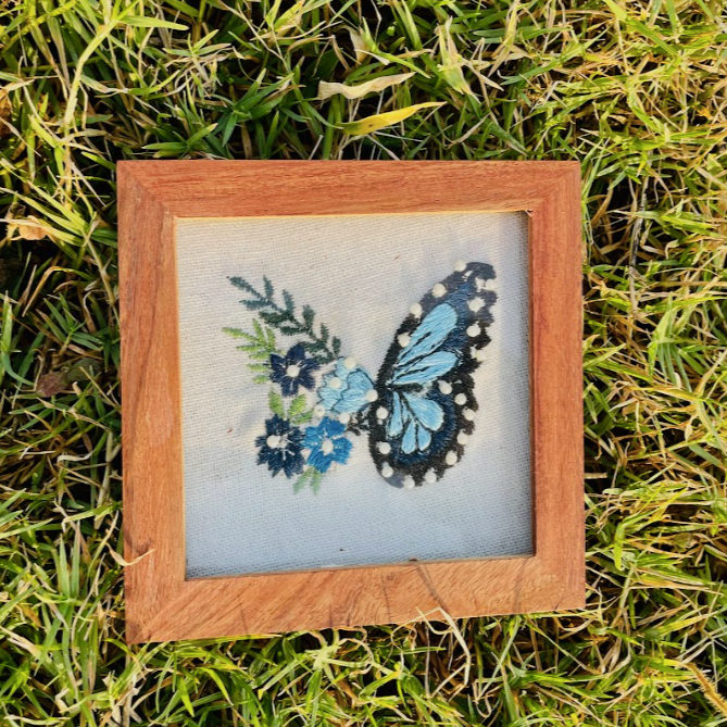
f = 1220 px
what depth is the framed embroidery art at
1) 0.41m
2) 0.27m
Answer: 1) 0.41m
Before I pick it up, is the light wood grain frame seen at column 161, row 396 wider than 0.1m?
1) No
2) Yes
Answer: 2) Yes
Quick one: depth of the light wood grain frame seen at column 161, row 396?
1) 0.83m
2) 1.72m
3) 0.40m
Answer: 3) 0.40m
